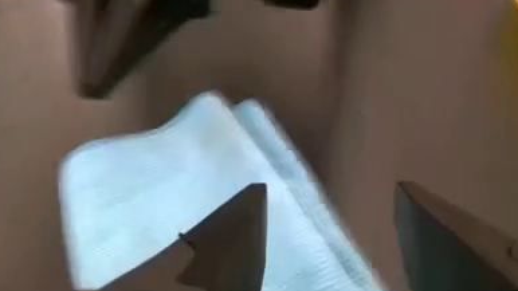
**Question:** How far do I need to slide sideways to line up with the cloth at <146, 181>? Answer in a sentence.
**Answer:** Relative to the jaws, the side-to-side position of the cloth at <146, 181> is 85 mm to the left.

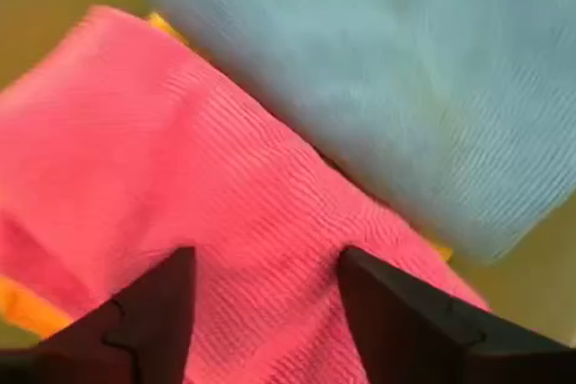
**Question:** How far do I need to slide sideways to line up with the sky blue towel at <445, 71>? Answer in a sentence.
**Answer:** Relative to the jaws, the side-to-side position of the sky blue towel at <445, 71> is 56 mm to the right.

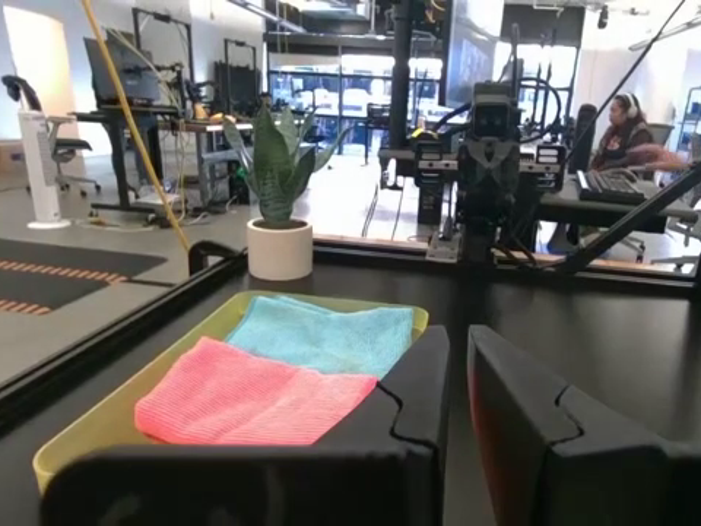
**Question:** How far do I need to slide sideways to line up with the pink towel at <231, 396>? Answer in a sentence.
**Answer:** Relative to the jaws, the side-to-side position of the pink towel at <231, 396> is 134 mm to the left.

